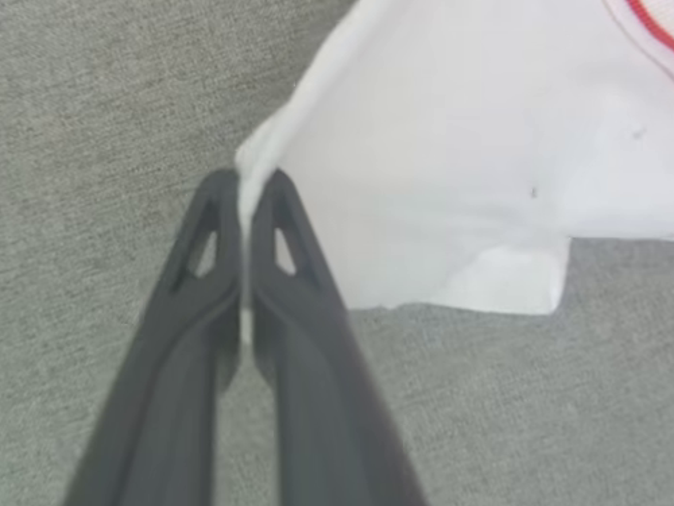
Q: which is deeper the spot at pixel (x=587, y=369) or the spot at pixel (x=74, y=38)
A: The spot at pixel (x=587, y=369), I'd say.
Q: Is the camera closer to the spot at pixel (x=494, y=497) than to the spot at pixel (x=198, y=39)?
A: no
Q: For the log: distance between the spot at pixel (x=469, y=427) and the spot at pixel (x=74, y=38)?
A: Around 0.15 m, point to point.
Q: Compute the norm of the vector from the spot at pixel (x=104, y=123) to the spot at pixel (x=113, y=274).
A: They're about 0.04 m apart.
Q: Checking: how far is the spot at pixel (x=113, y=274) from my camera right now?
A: Depth: 0.17 m.
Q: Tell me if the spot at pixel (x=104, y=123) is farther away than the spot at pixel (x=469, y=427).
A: no
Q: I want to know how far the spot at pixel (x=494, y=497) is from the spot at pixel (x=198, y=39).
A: Straight line: 0.15 m.
